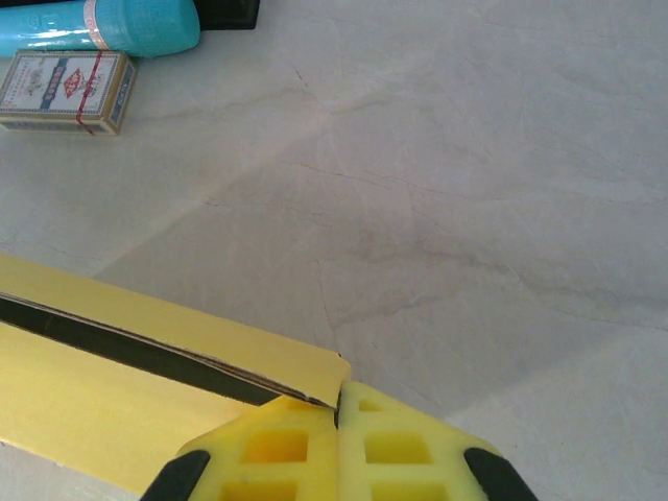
How long is a straight line from the fingertips to the small card pack at (69, 89), in cm?
Answer: 30.8 centimeters.
Is the teal tube at (104, 27) less than 50 centimeters from where the fingers end?
Answer: Yes.
